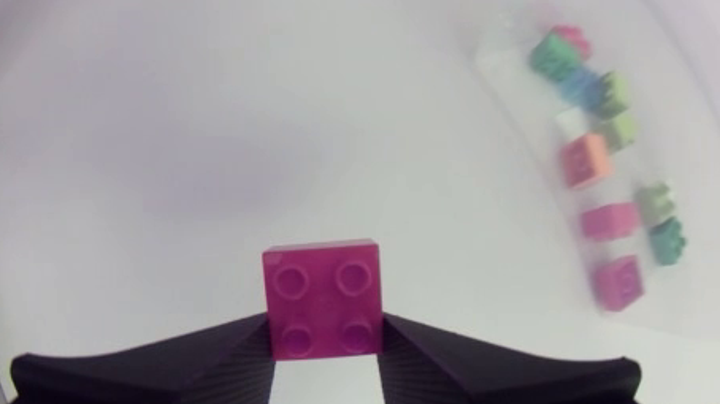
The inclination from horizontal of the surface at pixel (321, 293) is 14°.
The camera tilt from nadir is 17°.
